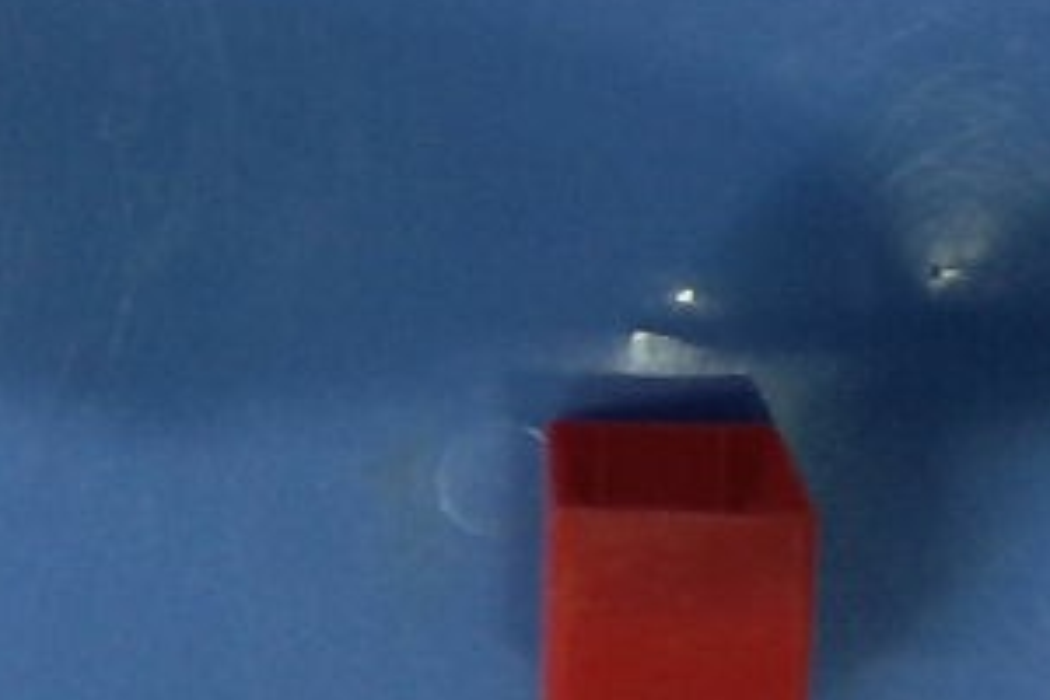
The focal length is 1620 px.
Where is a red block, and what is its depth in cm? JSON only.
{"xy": [680, 530], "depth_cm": 18.9}
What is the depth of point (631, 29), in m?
0.210
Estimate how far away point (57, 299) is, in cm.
21.1
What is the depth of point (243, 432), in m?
0.215
